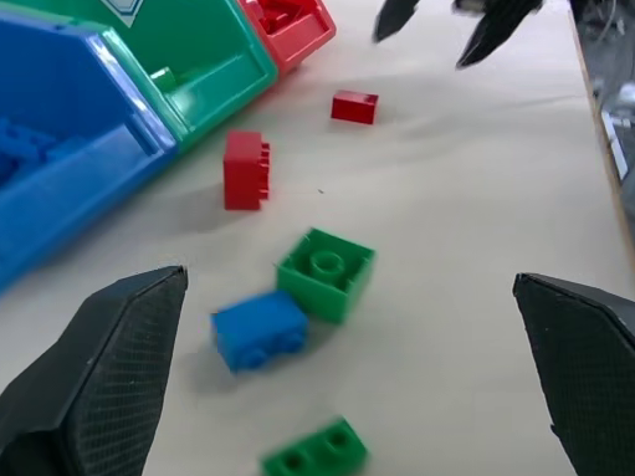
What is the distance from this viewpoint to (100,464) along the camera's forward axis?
0.205 feet

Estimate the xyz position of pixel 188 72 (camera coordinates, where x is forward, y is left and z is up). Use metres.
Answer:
(0.353, 0.092, 0.118)

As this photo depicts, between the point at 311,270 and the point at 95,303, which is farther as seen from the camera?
the point at 311,270

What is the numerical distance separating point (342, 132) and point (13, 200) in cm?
20.6

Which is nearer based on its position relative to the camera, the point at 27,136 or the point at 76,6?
the point at 27,136

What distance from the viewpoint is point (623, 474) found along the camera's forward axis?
67 mm

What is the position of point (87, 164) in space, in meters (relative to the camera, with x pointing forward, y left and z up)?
(0.202, 0.095, 0.030)

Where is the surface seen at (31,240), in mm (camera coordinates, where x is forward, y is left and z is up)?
(177, 104, -1)

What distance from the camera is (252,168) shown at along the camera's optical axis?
9.53 inches

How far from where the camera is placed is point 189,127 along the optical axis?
258mm

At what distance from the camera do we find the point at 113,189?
0.691 ft

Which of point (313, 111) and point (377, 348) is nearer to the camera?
point (377, 348)

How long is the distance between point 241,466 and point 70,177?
12.9 centimetres

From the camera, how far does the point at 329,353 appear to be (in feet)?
0.614

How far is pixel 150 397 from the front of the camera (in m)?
0.080

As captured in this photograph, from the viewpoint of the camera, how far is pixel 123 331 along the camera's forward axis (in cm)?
7.1

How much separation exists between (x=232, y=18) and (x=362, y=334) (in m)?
0.233

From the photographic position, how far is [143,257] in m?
0.220

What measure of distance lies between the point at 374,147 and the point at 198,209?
0.124m

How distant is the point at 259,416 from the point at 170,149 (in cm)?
14.0

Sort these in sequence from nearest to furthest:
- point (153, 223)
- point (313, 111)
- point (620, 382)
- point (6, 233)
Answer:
point (620, 382)
point (6, 233)
point (153, 223)
point (313, 111)

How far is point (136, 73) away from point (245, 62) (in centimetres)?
9.5

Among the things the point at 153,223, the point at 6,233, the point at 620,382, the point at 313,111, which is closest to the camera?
the point at 620,382
